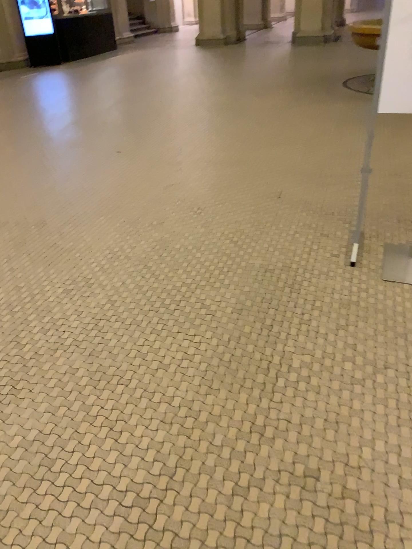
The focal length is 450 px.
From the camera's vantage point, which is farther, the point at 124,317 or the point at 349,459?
the point at 124,317

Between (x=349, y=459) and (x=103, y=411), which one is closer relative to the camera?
(x=349, y=459)

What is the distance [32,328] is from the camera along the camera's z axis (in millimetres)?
2113

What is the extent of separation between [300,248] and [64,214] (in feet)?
5.54

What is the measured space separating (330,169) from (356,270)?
1.57 meters

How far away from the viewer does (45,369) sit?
187 cm

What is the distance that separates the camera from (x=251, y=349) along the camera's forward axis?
6.25 feet

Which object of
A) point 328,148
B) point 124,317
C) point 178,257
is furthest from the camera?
point 328,148

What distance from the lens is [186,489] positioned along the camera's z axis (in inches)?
54.2

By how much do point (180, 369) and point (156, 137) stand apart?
3375mm

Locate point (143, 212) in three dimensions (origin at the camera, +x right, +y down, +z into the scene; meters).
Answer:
(-0.43, -0.39, 3.18)

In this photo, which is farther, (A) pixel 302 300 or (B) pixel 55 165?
(B) pixel 55 165

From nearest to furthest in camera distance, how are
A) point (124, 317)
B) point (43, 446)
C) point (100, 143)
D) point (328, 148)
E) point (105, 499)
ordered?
point (105, 499), point (43, 446), point (124, 317), point (328, 148), point (100, 143)

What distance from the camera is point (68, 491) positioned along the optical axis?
4.58 feet

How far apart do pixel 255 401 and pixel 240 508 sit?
0.41m

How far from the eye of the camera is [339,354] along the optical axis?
1.85 meters

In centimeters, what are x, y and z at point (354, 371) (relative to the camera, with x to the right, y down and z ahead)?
(58, 40, 177)

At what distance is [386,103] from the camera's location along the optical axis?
2.08 meters

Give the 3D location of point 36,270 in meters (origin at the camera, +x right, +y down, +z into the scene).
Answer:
(-0.96, 0.01, 2.58)

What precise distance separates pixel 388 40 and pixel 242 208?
4.49 feet

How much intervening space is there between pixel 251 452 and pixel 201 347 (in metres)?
0.55

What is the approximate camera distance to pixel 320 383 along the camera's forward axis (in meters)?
1.72

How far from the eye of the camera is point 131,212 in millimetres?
3193
